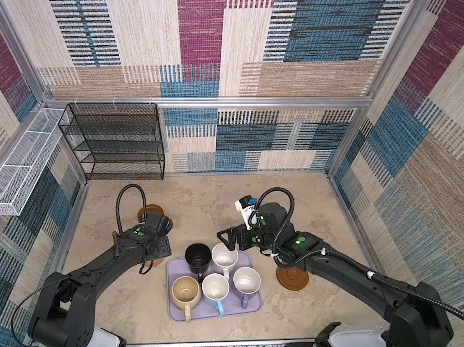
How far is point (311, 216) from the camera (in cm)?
107.2
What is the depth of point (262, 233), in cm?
68.7
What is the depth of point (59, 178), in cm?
106.4
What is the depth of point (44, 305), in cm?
44.5
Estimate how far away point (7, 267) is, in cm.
77.5
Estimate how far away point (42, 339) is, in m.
0.44
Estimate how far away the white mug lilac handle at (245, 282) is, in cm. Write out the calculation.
Real span ~ 10.6 cm
Edge pixels: (237, 296), (253, 268)
Span in pixels = sqrt((253 - 237)**2 + (296 - 268)**2) = 32 px
Focal length ~ 260 px
Distance = focal length * real span / span in pixels = 260 * 10.6 / 32 = 86.1 cm
